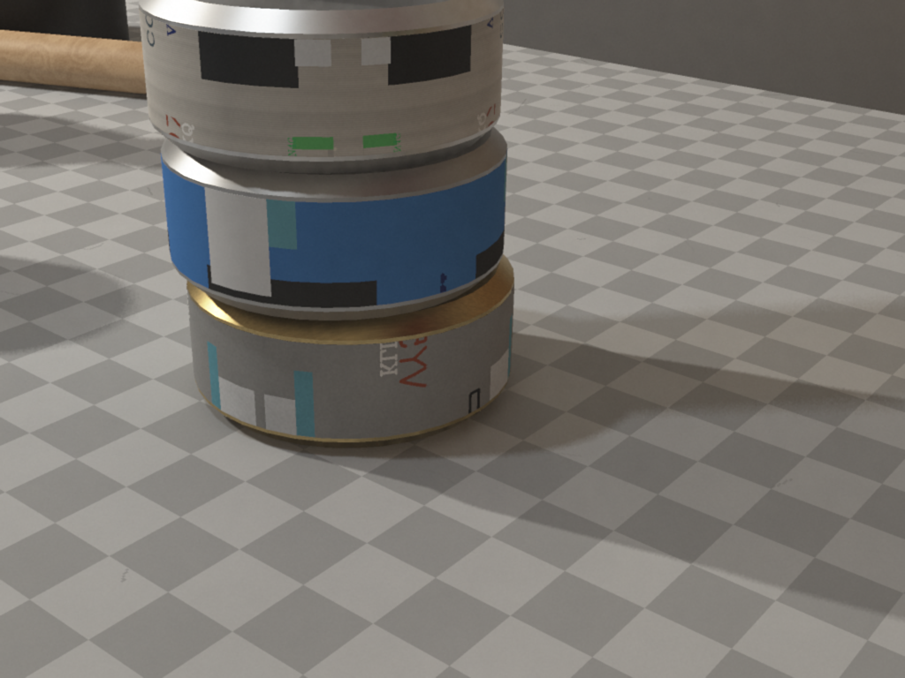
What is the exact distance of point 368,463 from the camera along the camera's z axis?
0.949 ft

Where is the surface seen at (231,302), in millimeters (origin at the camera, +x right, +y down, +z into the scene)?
(-52, -9, 282)

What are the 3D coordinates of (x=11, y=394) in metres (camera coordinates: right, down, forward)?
(-0.116, 0.015, 0.318)

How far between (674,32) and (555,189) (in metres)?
2.704

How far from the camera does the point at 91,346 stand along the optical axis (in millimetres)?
344

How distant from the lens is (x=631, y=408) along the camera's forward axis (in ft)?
1.037

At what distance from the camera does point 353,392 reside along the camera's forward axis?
0.932ft

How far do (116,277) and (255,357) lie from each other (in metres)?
0.124

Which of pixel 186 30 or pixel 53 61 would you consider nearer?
pixel 186 30

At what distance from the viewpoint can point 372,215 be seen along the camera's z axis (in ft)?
0.870

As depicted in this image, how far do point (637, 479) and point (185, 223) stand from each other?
0.399 feet

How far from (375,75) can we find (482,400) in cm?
9.1

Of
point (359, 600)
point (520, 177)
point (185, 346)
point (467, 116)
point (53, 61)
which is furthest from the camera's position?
point (53, 61)

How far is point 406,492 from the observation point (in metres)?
0.278

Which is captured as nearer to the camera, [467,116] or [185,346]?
[467,116]

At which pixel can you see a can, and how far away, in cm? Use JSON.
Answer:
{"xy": [323, 80], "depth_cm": 25.1}

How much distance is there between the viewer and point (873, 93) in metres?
3.161

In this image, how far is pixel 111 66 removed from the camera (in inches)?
23.17
